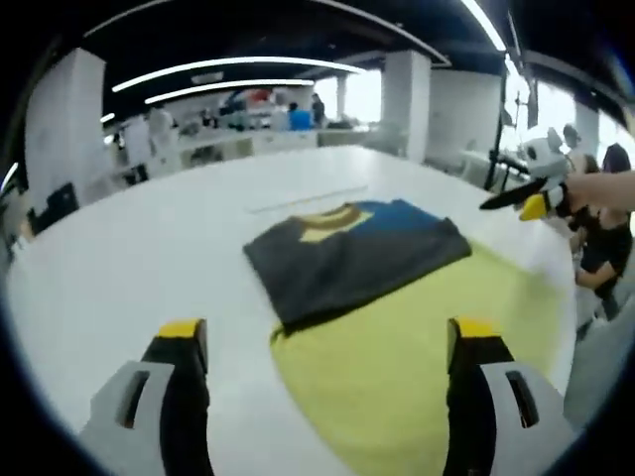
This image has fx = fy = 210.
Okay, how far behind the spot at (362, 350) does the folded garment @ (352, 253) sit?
11.5 cm

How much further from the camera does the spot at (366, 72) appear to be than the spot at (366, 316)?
383.8 cm

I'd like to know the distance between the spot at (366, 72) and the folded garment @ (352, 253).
556.3 cm

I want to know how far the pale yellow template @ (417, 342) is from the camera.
16.4 cm

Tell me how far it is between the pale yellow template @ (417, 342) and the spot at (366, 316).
5.7 cm

